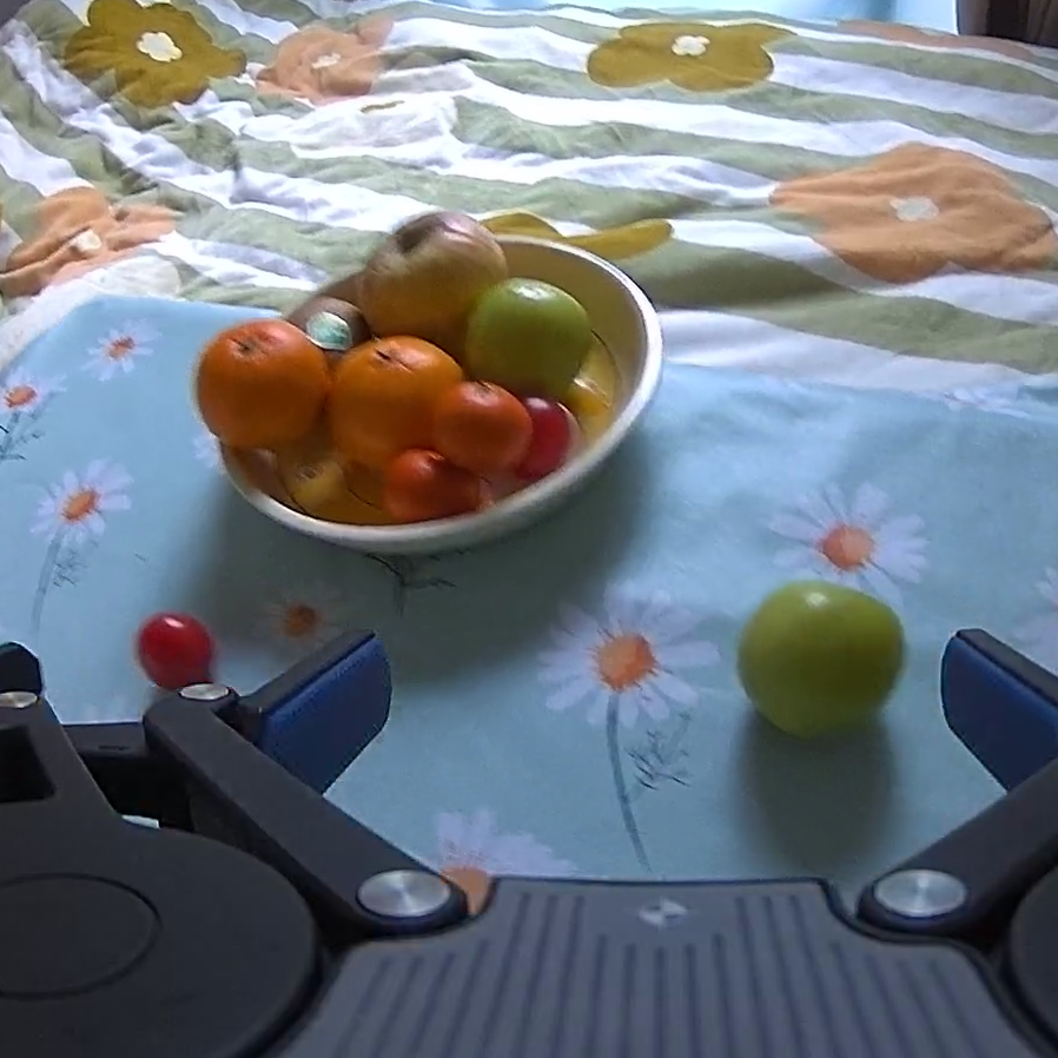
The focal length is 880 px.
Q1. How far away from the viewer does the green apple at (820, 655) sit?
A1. roughly 0.251 m

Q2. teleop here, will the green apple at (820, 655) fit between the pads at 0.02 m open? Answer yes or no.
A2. no

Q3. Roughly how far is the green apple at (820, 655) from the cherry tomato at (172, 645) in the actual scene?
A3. roughly 0.227 m

